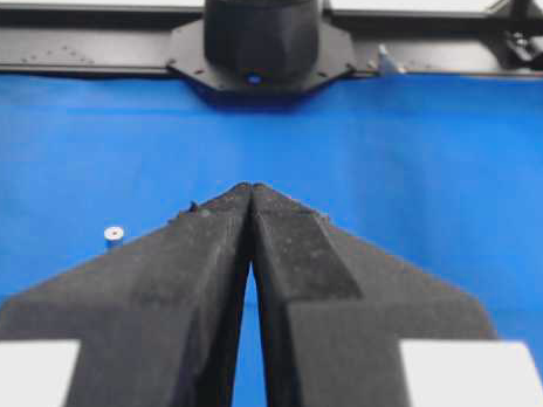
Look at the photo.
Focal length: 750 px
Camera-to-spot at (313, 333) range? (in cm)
7.5
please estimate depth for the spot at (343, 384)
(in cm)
6.9
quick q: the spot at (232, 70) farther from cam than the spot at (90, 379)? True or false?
true
